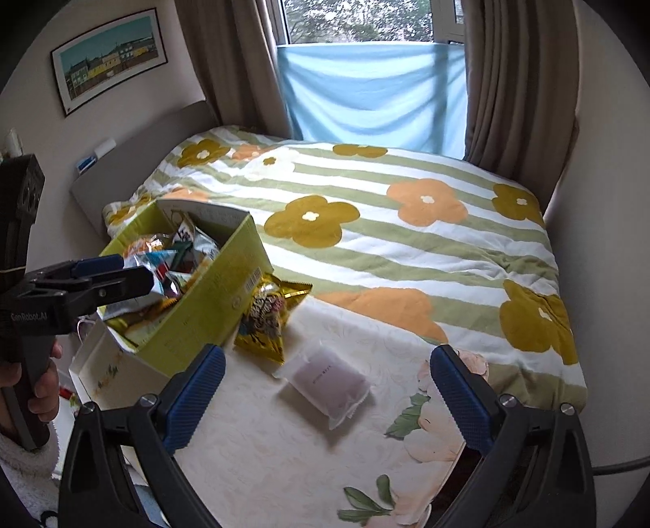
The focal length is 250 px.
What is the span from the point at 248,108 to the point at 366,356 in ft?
5.681

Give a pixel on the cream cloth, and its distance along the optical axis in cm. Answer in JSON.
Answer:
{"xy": [284, 455], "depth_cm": 23.8}

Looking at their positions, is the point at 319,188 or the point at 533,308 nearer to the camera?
the point at 533,308

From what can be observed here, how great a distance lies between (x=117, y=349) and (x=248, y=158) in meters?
1.150

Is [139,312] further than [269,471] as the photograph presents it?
Yes

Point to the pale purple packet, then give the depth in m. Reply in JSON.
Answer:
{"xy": [327, 380], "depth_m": 0.264}

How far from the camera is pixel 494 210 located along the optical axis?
71.8 cm

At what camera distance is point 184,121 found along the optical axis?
118.1 centimetres

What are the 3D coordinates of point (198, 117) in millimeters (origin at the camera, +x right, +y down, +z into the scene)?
(-851, -1066, 1249)

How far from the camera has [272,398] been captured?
0.287 m

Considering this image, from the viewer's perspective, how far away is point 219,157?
1.162 m

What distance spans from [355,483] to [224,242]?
41.5 cm

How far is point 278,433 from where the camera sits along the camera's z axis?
0.840 feet

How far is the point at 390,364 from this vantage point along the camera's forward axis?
29.9 cm

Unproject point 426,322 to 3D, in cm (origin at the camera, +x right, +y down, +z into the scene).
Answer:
(20.2, 9.1, 46.5)

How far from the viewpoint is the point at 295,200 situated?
2.860 ft

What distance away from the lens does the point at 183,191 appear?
38.30 inches

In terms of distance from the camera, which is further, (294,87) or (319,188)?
(294,87)

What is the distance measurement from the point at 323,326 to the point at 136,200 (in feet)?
4.235
